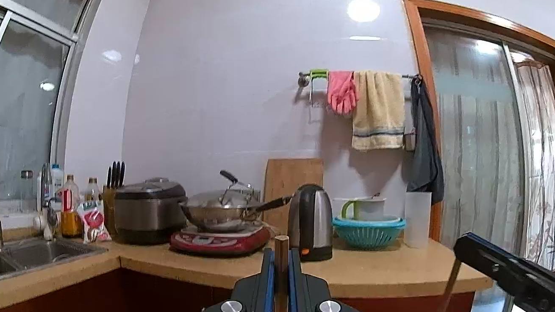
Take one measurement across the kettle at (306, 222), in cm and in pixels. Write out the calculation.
True size ≈ 13.6 cm
Edge pixels: (287, 222), (331, 222)
Size in pixels = 331 - 287 = 44 px
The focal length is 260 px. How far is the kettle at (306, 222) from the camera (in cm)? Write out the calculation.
Depth = focal length · true size / size in pixels = 260 · 13.6 / 44 = 80.4 cm
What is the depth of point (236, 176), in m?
1.235
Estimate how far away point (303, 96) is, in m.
1.171
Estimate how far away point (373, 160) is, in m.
1.113
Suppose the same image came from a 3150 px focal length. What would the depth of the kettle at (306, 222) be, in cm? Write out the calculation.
Depth = focal length · true size / size in pixels = 3150 · 13.6 / 44 = 973.6 cm
